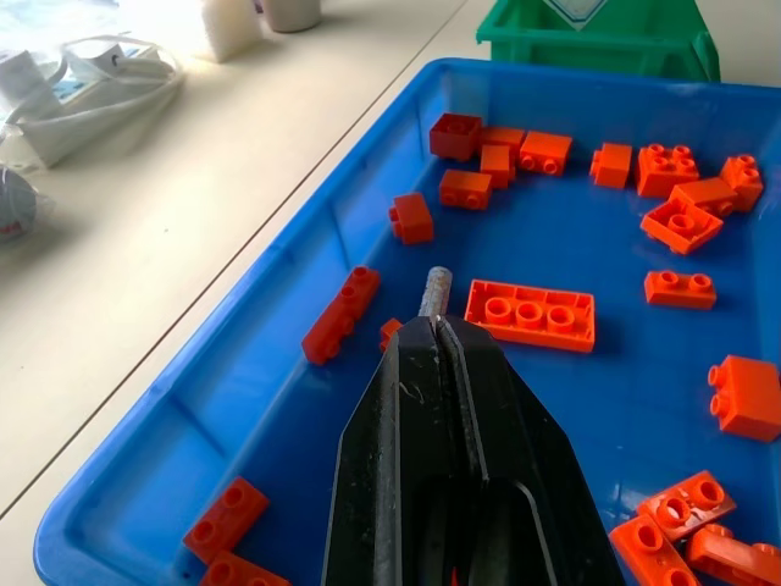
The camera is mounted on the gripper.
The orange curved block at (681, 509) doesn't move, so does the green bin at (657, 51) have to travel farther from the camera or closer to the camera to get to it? closer
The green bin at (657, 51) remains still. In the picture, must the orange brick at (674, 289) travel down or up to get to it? up
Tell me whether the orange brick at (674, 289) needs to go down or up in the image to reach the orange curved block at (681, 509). down
